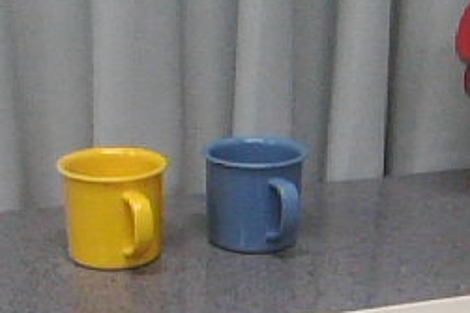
Between the yellow mug and the image centre, which has the smaller pixel x-coordinate, the object or the centre? the object
The yellow mug lands on which side, right or left, if the image is flipped top-to-bottom? left
